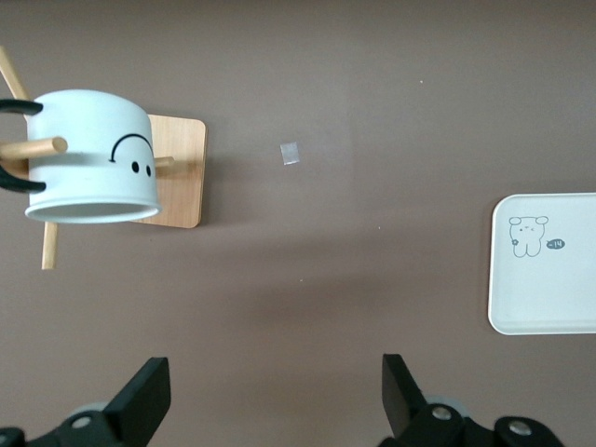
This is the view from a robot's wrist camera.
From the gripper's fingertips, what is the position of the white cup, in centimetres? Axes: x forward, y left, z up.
9.1, 13.3, 9.5
